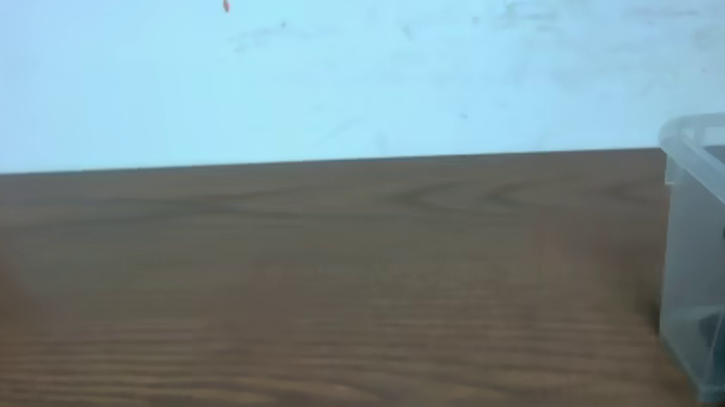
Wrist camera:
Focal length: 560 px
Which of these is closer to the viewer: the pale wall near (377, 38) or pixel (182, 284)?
Pixel (182, 284).

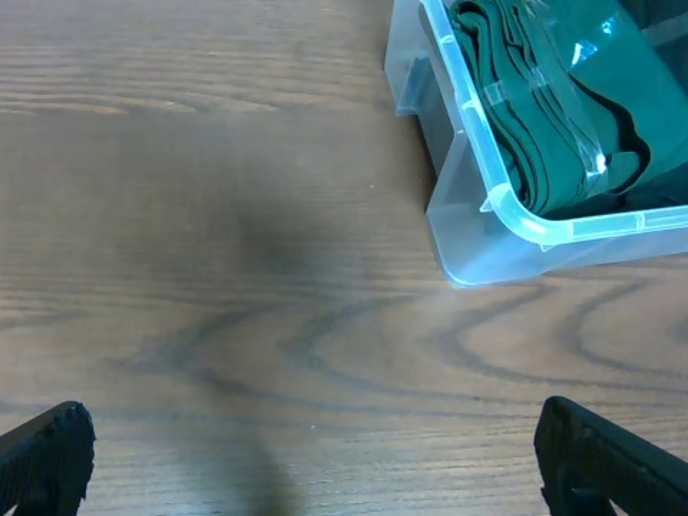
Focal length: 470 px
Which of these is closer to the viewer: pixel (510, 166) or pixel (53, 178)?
Pixel (510, 166).

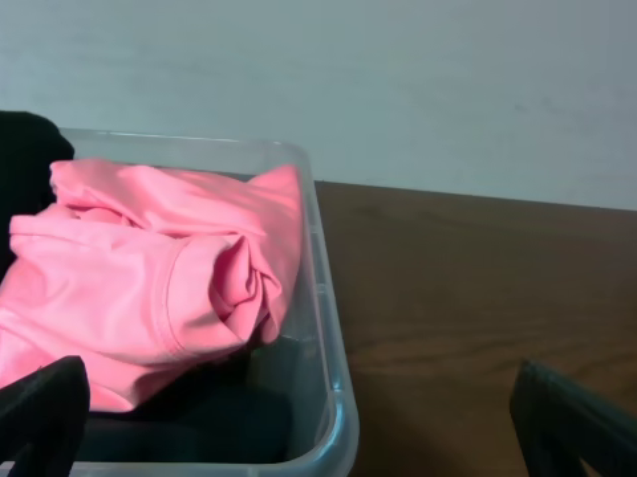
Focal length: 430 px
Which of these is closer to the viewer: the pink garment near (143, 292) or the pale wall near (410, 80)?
The pink garment.

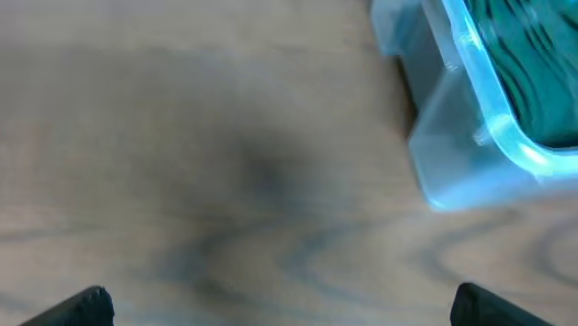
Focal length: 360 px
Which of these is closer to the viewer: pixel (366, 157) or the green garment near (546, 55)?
The green garment near (546, 55).

